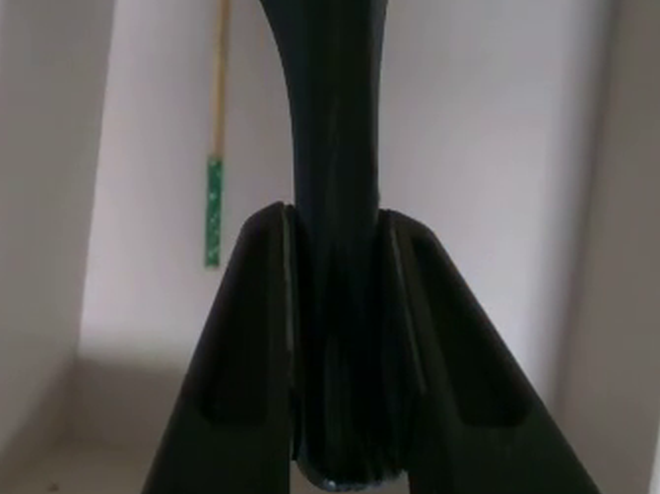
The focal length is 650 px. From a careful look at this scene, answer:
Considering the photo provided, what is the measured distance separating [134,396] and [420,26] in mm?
311

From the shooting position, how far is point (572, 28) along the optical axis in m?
0.408

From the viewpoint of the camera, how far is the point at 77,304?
42.7 centimetres

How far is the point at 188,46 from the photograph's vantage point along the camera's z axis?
420mm

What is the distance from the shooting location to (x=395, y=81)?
1.379ft

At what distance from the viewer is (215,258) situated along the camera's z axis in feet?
1.416

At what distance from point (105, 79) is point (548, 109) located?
28.7cm

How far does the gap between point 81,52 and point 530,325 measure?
32.9cm

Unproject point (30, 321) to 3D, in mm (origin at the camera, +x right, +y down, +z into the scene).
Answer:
(-175, 44, 365)

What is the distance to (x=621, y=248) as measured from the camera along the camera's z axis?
0.360 meters

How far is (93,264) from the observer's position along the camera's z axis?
431mm

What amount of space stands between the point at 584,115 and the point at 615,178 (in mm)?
58

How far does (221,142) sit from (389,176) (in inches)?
4.45

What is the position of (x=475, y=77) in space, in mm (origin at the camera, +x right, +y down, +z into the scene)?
(91, -108, 415)

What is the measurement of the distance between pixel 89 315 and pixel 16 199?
12.6 centimetres

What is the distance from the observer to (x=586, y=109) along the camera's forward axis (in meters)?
0.414

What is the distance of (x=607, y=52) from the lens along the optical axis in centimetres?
40.2

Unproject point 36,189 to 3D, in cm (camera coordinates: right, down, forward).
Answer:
(-16.4, -3.2, 34.8)
